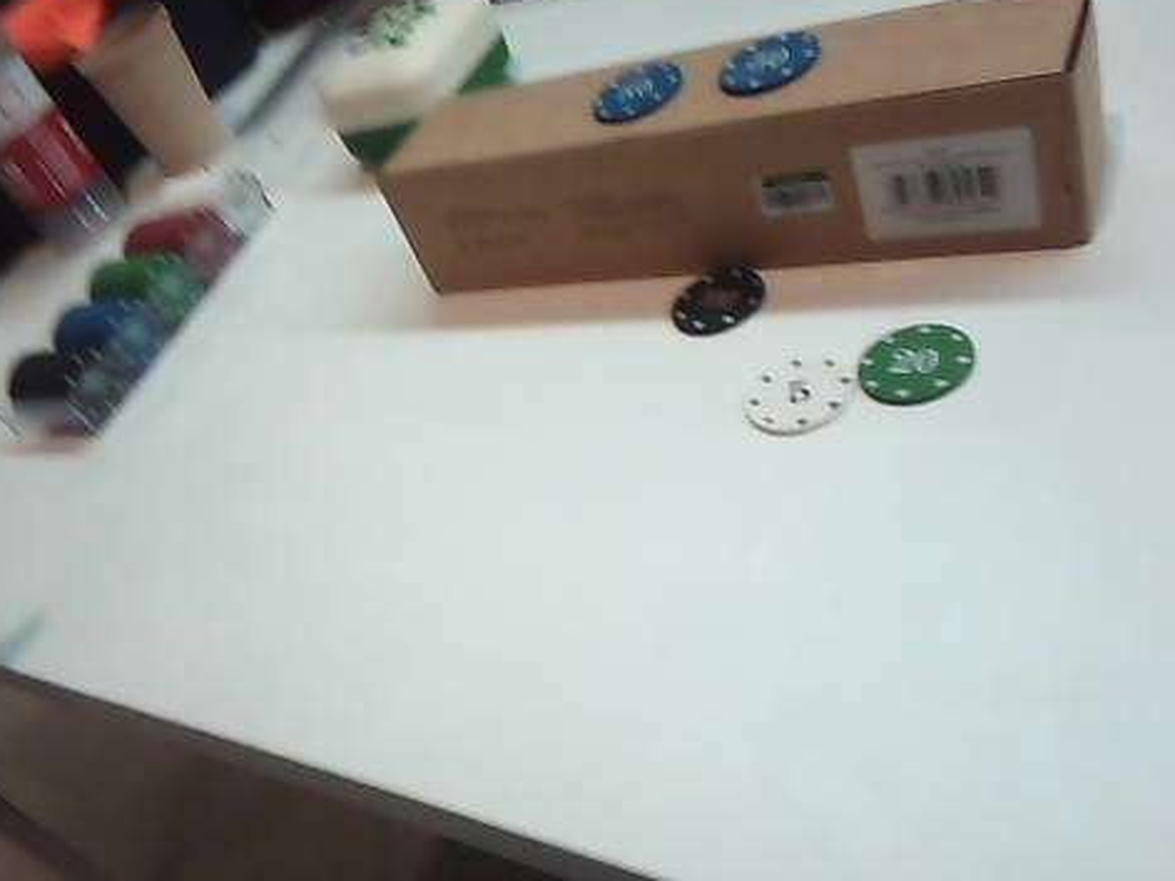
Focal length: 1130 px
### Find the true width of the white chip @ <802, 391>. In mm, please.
37

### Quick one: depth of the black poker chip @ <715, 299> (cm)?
46.7

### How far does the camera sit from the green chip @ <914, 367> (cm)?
39.3

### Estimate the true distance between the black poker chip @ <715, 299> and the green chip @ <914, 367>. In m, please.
0.098

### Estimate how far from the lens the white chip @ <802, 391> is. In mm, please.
410

